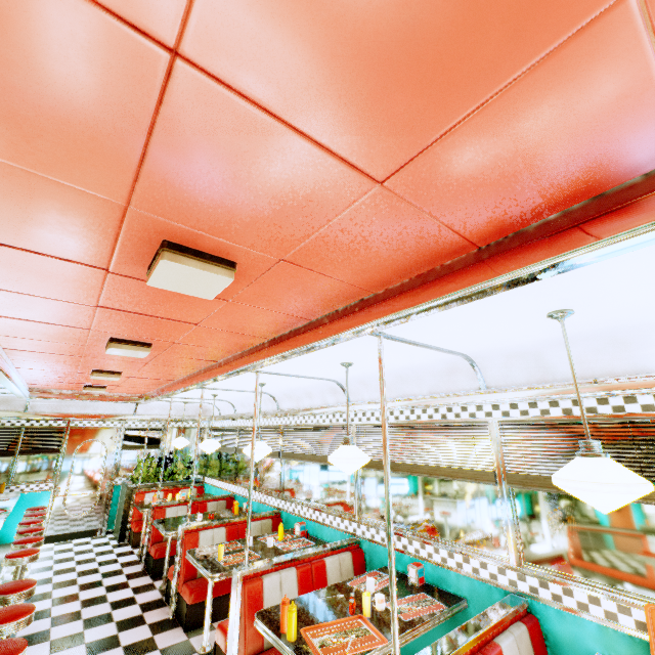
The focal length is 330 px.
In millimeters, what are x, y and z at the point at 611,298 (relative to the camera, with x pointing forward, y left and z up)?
(1812, -1571, 161)

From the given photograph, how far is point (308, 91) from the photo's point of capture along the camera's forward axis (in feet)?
2.69

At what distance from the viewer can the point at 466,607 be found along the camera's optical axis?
9.96 feet

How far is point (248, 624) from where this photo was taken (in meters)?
3.08

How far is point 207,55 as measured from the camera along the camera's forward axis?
0.74 meters

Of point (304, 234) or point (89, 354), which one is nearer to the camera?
point (304, 234)

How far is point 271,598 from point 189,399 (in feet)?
16.8

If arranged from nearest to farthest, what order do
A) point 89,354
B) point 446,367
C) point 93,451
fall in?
point 446,367 → point 89,354 → point 93,451

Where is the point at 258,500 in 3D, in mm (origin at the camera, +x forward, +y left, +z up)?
(6348, 1339, -3362)

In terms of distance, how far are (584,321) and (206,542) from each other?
17.8 feet

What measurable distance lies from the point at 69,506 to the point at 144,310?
8.45 m

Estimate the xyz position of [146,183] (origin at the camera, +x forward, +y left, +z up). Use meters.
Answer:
(1.12, 0.62, 0.49)

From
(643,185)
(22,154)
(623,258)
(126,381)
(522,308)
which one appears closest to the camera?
(22,154)

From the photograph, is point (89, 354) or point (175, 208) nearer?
point (175, 208)

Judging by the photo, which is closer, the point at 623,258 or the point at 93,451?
the point at 623,258

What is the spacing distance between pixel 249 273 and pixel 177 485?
8.61m

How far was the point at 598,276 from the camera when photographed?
1.56 metres

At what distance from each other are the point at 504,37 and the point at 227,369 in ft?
11.3

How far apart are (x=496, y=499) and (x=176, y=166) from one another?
3593mm

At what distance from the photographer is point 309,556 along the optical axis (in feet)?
12.2

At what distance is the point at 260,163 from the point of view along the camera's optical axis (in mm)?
1035

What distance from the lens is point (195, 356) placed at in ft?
12.3

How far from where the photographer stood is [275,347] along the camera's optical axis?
2842 mm
